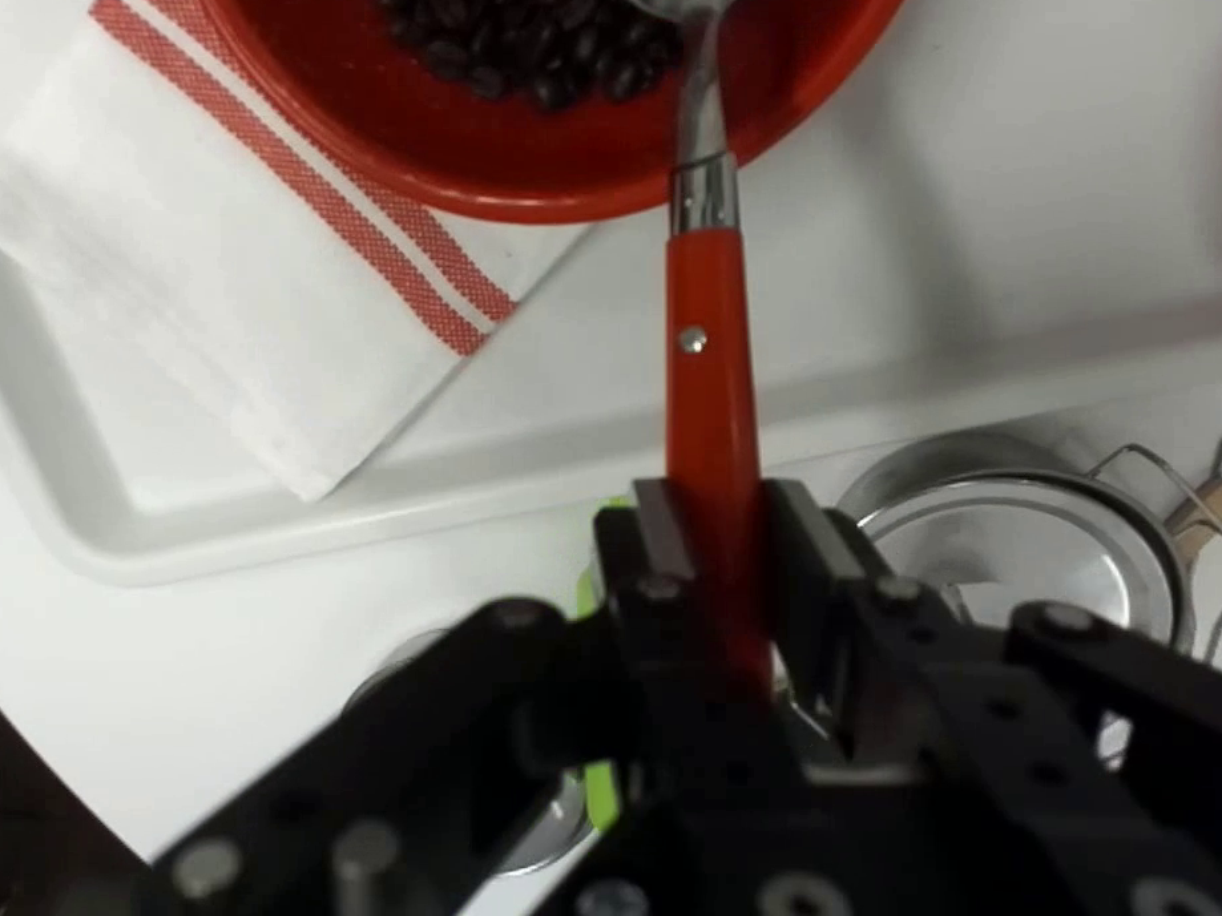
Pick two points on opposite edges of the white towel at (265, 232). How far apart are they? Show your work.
Real size: about 14.6 cm
Endpoints: (49, 73), (451, 370)
Apparent size = sqrt((451 - 49)^2 + (370 - 73)^2) = 500 px
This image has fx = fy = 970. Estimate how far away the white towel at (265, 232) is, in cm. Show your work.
Distance = focal length * real size / apparent size = 970 * 14.6 / 500 = 28.3 cm
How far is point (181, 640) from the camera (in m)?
0.391
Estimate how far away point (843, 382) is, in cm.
30.0
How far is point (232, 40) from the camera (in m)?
0.224
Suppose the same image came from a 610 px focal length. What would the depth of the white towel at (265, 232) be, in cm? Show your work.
Distance = focal length * real size / apparent size = 610 * 14.6 / 500 = 17.8 cm
